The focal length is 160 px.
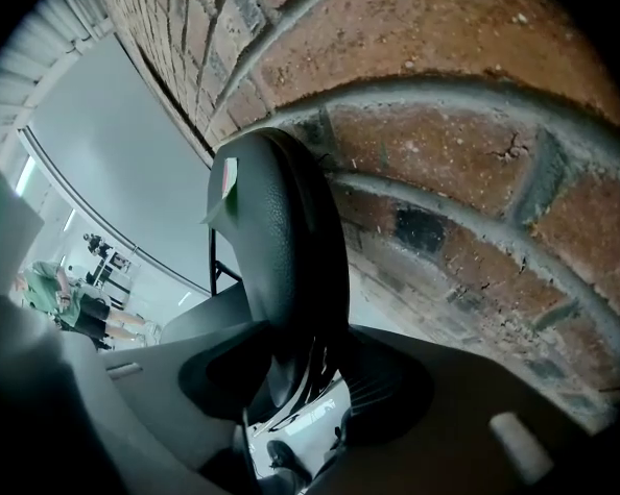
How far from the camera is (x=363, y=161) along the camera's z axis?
0.314ft

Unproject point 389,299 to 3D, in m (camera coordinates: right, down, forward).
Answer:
(0.135, 0.088, 0.245)

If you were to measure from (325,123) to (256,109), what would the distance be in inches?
3.90

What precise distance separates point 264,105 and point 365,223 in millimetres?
152

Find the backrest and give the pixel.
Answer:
(278, 255)

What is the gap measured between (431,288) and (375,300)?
0.202m

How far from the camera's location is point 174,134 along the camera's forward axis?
1.358ft

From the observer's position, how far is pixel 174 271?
65.0cm

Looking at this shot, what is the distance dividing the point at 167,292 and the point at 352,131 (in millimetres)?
2197

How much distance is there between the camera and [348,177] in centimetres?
12.1

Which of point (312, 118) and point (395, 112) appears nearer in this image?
point (395, 112)

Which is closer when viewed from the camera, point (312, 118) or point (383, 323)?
point (312, 118)

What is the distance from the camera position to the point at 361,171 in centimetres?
10.5

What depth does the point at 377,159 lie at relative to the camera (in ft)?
0.285

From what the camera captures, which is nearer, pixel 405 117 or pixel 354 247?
pixel 405 117

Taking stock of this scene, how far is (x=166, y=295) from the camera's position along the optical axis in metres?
1.386

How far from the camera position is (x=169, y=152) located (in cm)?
43.4

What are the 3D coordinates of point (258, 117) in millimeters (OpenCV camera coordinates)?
(-56, -145, 141)
